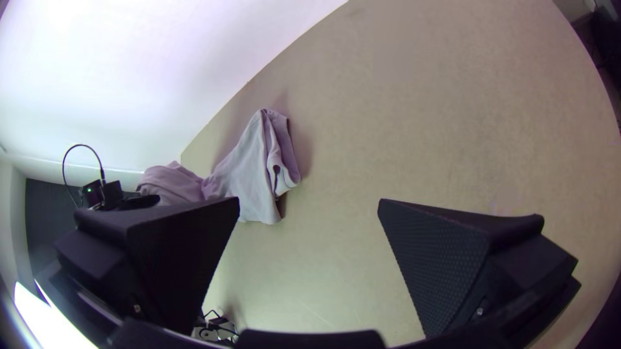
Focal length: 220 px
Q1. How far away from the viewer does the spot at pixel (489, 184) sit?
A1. Its depth is about 18.3 cm.

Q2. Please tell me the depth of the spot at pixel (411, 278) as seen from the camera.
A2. That's 7.2 cm.

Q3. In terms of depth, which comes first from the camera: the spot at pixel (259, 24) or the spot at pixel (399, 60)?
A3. That would be the spot at pixel (399, 60).

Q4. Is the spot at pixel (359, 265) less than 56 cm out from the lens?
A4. yes

